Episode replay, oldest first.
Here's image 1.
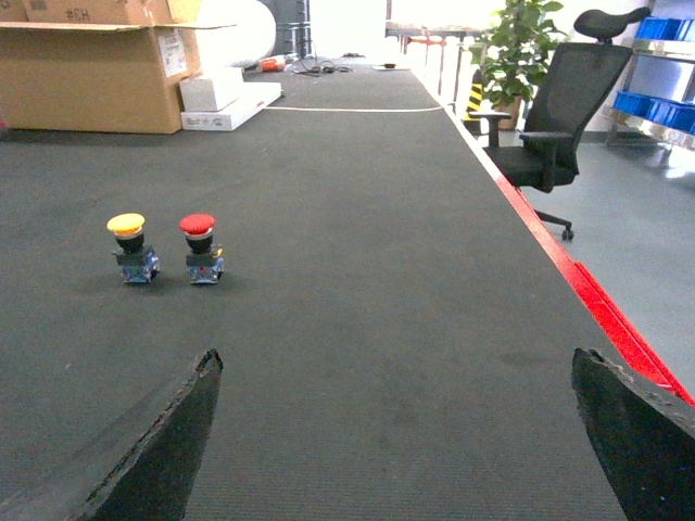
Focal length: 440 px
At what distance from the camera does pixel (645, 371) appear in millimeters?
406 millimetres
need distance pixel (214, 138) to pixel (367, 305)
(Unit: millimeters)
791 millimetres
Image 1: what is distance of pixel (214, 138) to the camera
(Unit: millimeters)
1085 millimetres
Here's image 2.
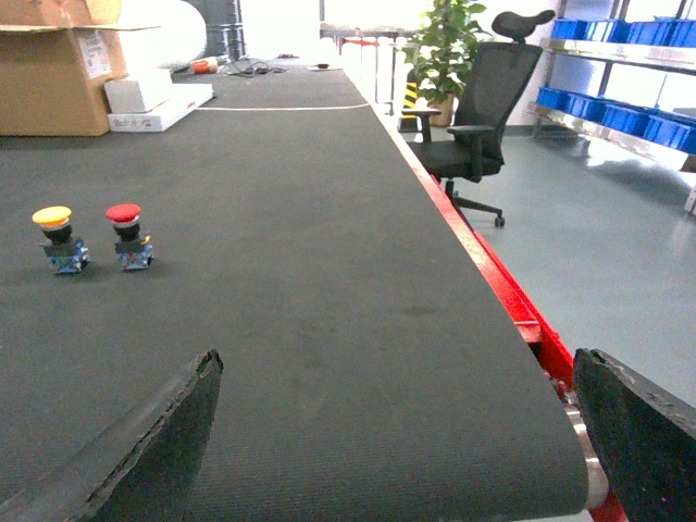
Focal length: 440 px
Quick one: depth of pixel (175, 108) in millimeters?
1241 millimetres
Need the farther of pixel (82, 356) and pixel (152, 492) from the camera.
Pixel (82, 356)
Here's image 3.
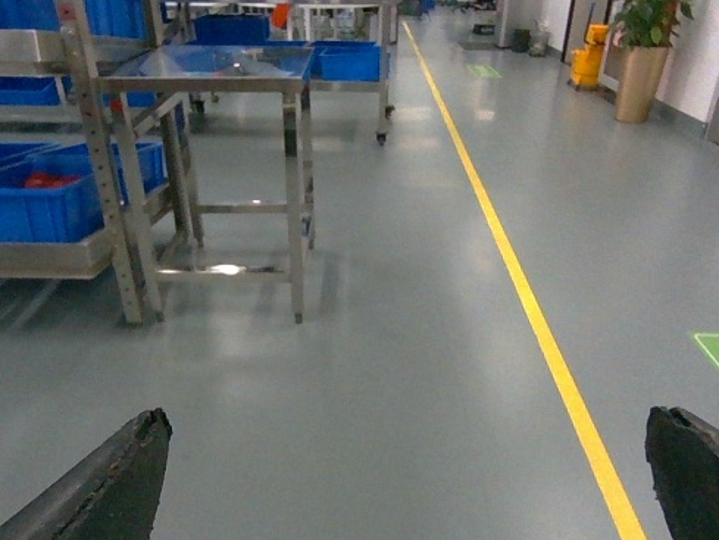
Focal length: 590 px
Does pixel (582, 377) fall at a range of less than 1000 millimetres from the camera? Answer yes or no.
No
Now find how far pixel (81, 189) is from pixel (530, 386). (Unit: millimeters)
1411 millimetres
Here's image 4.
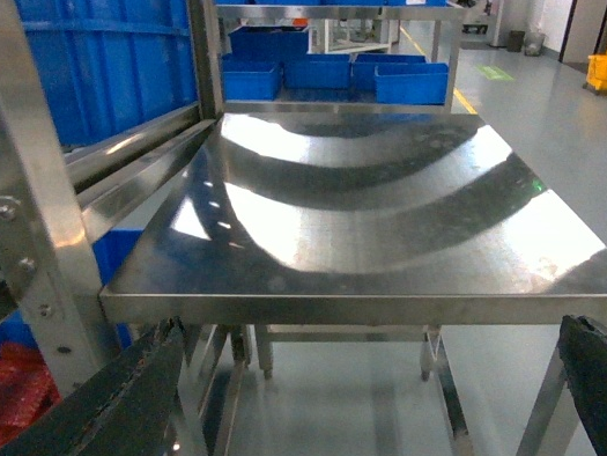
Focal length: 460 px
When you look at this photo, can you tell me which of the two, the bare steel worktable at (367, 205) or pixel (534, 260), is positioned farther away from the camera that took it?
The bare steel worktable at (367, 205)
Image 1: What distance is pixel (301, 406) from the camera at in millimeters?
361 millimetres
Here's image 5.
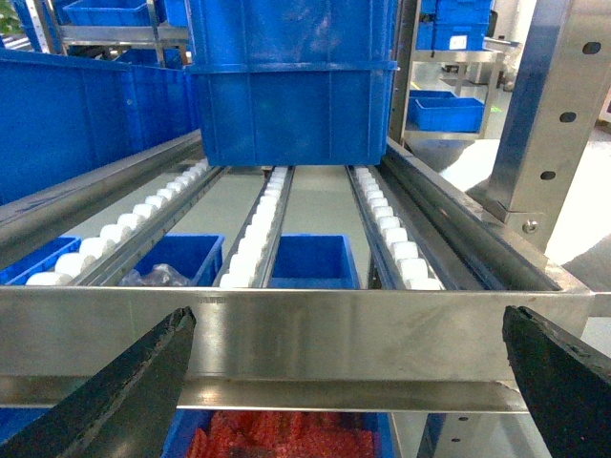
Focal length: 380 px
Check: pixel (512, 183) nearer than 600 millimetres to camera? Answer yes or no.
Yes
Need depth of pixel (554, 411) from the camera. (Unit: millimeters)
84 millimetres
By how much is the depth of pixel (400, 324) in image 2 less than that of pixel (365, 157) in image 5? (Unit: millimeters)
206 millimetres
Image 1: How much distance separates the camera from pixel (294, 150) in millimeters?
1007 millimetres
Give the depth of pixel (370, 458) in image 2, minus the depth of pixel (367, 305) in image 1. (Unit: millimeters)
-152 millimetres
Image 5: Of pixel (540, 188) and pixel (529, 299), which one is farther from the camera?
Pixel (540, 188)
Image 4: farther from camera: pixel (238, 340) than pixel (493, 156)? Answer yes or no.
Yes
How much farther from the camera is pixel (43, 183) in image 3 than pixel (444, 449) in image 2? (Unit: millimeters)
1609 millimetres
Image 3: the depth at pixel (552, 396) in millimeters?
1645 millimetres
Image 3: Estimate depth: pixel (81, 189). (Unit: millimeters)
1714 millimetres
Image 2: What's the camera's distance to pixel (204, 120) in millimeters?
1285 millimetres
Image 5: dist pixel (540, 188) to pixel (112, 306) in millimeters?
341 millimetres
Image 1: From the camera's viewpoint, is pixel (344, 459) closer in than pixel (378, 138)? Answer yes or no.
Yes
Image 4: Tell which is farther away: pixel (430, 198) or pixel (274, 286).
Pixel (430, 198)
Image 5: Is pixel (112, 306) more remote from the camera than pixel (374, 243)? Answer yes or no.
No
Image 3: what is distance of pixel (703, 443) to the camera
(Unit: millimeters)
90 millimetres
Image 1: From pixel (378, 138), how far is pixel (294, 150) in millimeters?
228 millimetres
